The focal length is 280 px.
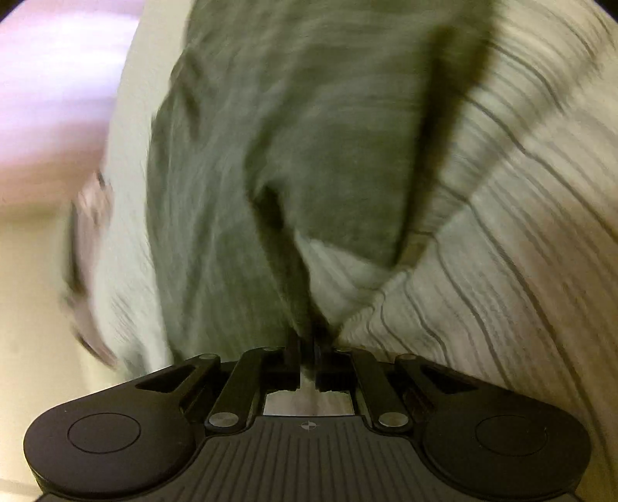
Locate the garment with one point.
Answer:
(309, 116)

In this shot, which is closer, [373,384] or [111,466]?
[111,466]

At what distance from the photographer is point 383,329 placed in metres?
0.10

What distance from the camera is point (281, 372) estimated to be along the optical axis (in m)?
0.09

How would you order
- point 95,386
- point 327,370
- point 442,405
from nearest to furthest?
point 442,405 < point 327,370 < point 95,386

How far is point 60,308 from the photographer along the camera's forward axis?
1174mm

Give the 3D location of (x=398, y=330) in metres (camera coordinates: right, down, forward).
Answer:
(0.036, 0.025, 0.100)

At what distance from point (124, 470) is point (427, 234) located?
0.371 ft

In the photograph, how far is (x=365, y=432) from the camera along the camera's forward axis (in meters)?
0.05

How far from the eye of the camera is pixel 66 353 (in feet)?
3.44

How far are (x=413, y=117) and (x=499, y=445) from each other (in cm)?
10.5

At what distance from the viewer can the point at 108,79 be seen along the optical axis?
3.250 ft

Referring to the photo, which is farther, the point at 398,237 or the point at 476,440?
the point at 398,237

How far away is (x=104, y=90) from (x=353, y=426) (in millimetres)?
1725

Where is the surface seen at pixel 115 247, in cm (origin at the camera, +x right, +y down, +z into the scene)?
(-53.1, -4.4, 68.1)

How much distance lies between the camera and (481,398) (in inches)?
2.21

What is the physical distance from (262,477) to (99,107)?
175.4 centimetres

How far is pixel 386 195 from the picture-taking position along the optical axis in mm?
101
